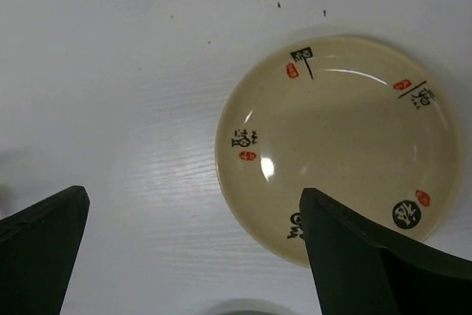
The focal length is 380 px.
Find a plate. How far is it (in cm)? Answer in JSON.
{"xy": [341, 116], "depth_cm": 24.6}
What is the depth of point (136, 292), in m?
0.329
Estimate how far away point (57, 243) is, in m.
0.121
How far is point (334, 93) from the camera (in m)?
0.246
